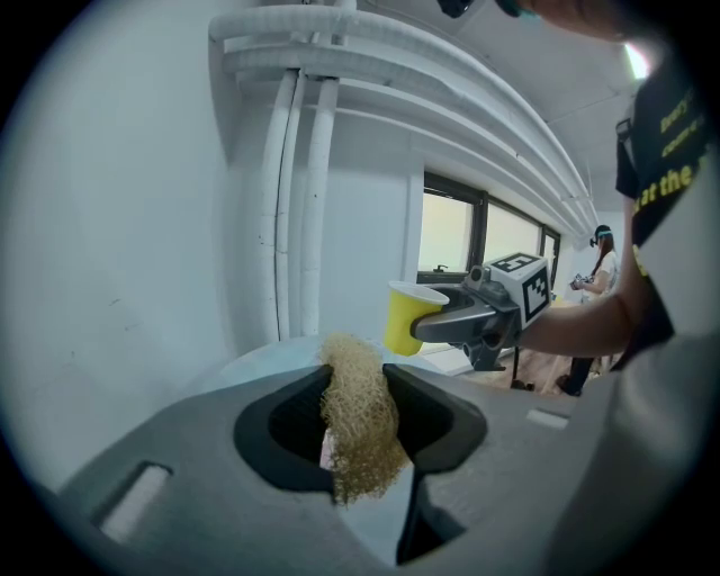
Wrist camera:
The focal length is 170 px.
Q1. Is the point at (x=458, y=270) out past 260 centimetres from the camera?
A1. No

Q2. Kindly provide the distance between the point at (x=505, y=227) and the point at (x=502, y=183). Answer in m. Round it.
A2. The distance is about 0.74 metres.

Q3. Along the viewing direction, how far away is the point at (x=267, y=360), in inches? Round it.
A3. The depth is 21 inches.

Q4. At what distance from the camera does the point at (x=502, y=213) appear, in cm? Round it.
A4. Approximately 158 centimetres.

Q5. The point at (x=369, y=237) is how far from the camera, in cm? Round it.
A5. 97 centimetres from the camera.

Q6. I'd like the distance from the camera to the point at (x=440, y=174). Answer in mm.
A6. Approximately 1247 millimetres.

